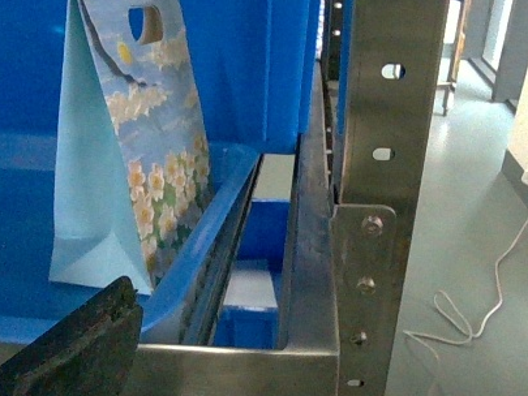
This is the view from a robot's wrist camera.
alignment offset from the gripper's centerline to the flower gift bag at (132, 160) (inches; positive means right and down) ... [-3.7, 1.8]
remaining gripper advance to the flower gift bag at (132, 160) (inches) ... 5.6
